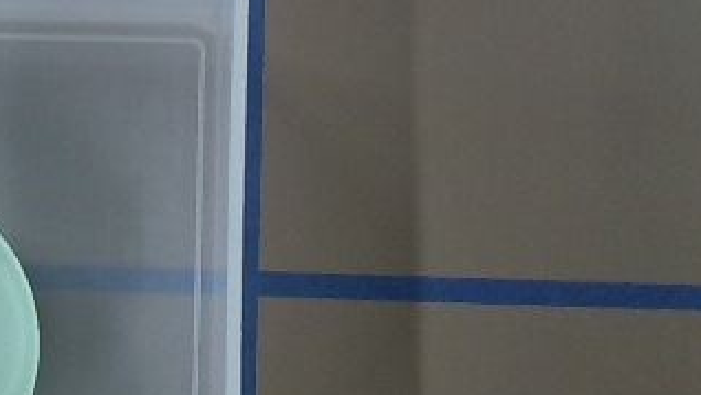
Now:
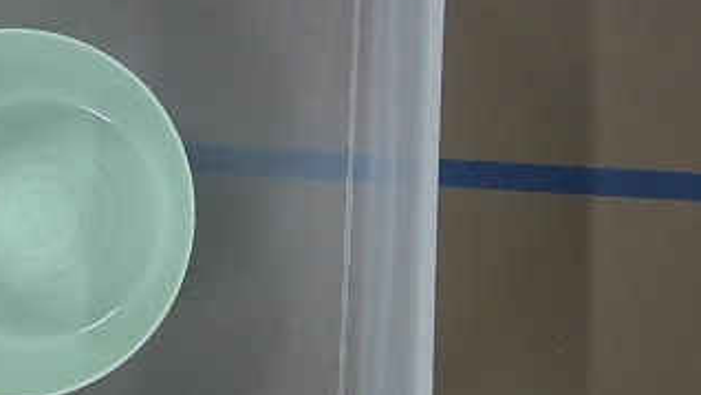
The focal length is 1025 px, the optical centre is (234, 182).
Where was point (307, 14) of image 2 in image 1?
[155, 139]
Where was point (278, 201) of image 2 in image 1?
[131, 316]
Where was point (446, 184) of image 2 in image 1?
[286, 295]
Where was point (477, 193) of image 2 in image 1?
[315, 303]
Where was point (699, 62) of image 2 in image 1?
[515, 177]
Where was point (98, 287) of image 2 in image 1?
out of view
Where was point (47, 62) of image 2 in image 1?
out of view
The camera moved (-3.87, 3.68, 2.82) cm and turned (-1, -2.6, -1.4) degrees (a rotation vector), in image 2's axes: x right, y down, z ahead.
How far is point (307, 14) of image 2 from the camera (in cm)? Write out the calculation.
Same point in image 1: (155, 139)
Lens distortion: small
With the camera's turn undone = (155, 139) rotated by (1, 2.6, 1.4) degrees = (203, 120)
Shift in y = 120 - 14 = 106 px
Pixels from centre = 120 - 182 = -62 px
Depth = (focal length * move down - pixels from centre * move ahead) / shift = (1025 * 3.68 - (-62) * 2.82) / 106 = (3772 - (-174.84)) / 106 = 3946.84 / 106 = 37.2 cm
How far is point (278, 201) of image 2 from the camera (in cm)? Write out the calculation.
Same point in image 1: (131, 316)
Lens distortion: small
With the camera's turn undone = (131, 316) rotated by (1, 2.6, 1.4) degrees = (175, 295)
Shift in x = 175 - 278 = -103 px
Pixels from centre = 175 - 234 = -59 px
Depth = (focal length * move right - pixels from centre * move ahead) / shift = (1025 * (-3.87) - (-59) * 2.82) / (-103) = (-3966.75 - (-166.38)) / (-103) = -3800.37 / (-103) = 36.9 cm
